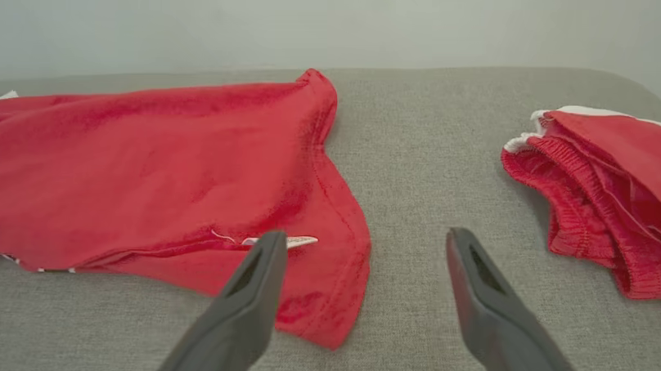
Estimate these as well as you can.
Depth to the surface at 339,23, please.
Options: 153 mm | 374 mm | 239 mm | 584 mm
584 mm

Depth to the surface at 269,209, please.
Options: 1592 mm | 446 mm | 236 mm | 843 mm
236 mm

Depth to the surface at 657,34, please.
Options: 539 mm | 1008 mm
539 mm

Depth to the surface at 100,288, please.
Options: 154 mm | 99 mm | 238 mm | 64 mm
238 mm

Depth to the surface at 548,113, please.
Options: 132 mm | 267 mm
267 mm

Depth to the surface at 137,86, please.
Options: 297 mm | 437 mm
437 mm

